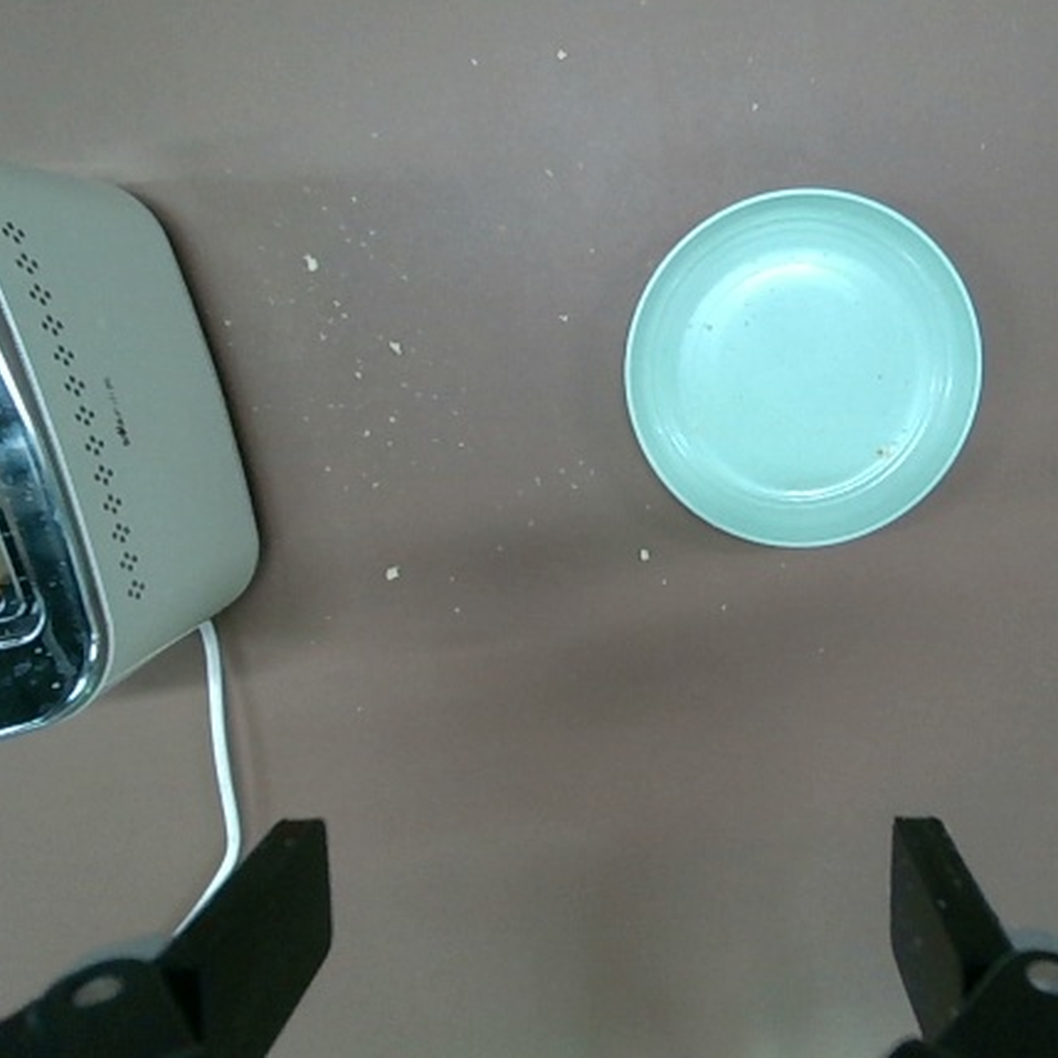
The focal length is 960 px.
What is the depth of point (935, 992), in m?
0.122
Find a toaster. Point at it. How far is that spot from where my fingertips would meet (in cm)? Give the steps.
Where the fingertips would meet: pixel (614, 837), depth ~ 16.4 cm
Toaster: pixel (33, 292), depth ~ 39.3 cm
Ahead = object depth - fingertip depth = 39.3 - 16.4 = 22.9 cm
Right of the fingertips ~ -25.6 cm
Down from the fingertips ~ -13.9 cm
Distance = sqrt(ahead**2 + right**2 + down**2) = sqrt(22.9**2 + (-25.6)**2 + (-13.9)**2) = 37.1 cm
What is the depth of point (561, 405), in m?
0.556
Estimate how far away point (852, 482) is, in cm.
56.0
